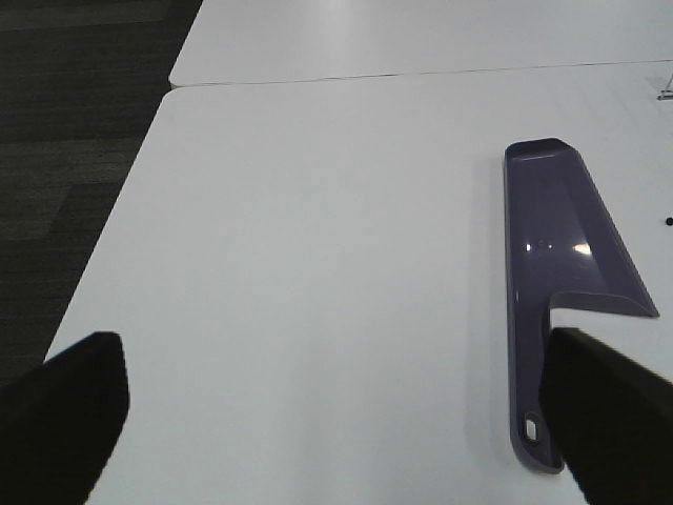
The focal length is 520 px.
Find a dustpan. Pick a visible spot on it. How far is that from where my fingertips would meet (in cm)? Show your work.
Where the fingertips would meet: pixel (334, 366), depth ≈ 12.1 cm
Dustpan: pixel (557, 242), depth ≈ 47.0 cm
Forward = object depth - fingertip depth = 47.0 - 12.1 = 34.9 cm
Right of the fingertips ≈ 20.1 cm
Down from the fingertips ≈ -2.0 cm
Total distance = √(forward² + right² + down²) = √(34.9² + 20.1² + (-2.0)²) = 40.3 cm
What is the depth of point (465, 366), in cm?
40.5
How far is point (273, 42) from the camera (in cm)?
73.7
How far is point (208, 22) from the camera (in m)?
0.785
